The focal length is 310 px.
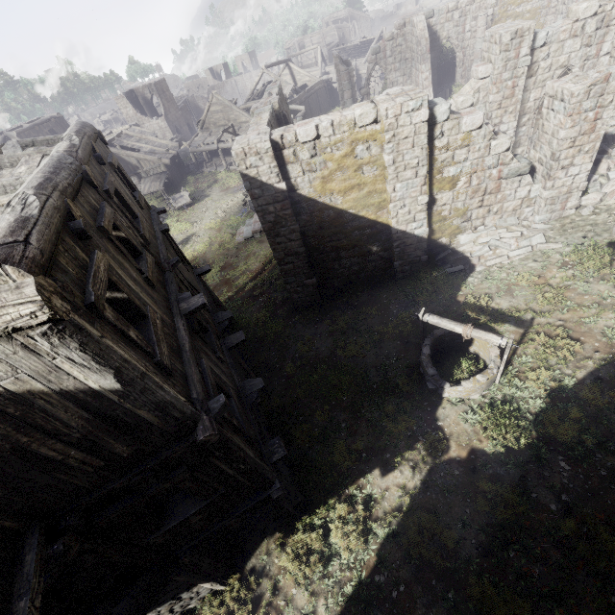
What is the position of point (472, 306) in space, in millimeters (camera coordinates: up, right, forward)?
(48, 5514, 10289)

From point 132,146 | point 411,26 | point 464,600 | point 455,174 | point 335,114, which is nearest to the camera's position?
point 464,600

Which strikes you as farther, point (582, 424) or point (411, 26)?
point (411, 26)

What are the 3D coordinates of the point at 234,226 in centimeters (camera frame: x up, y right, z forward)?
(622, -556, 2355)

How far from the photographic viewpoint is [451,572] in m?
5.89

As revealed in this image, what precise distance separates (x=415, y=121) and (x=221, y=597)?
1327 centimetres

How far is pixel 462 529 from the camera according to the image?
631 cm

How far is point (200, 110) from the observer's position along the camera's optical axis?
71.6 m

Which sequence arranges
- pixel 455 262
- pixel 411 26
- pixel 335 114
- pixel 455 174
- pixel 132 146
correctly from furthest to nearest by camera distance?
pixel 132 146 → pixel 411 26 → pixel 455 262 → pixel 455 174 → pixel 335 114

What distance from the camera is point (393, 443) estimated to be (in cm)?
825

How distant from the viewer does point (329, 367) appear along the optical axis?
11.7 meters

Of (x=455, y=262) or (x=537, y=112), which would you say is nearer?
(x=455, y=262)

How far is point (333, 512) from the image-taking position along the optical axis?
7.46m

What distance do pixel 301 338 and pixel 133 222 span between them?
8.02 metres

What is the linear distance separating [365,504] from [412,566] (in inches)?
57.6

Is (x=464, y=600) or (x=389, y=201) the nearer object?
(x=464, y=600)

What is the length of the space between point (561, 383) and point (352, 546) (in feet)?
20.4

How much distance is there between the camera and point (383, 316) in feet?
40.3

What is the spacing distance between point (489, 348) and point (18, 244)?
9.57 m

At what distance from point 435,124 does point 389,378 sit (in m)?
8.08

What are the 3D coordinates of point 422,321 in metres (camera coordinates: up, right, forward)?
(-0.38, 3.12, 8.36)

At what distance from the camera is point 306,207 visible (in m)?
11.3

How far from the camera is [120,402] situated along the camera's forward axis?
3498 millimetres
